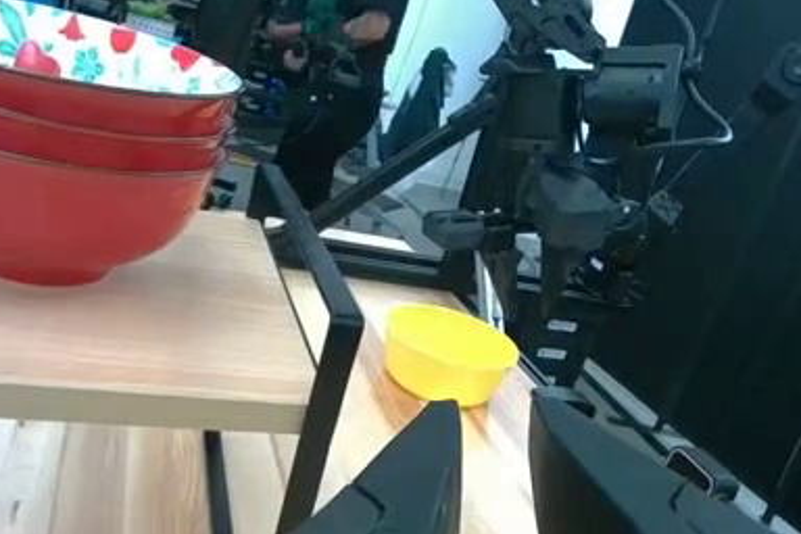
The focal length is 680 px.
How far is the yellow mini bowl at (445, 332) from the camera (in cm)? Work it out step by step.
True size ≈ 10.8 cm
Edges: (386, 345), (509, 366)
Size in the image = √((509 − 386)² + (366 − 345)²) = 125 px
Depth = focal length × true size / size in the image = 680 × 10.8 / 125 = 58.8 cm
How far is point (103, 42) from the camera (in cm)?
27.8
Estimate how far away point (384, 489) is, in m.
0.073
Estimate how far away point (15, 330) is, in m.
0.209
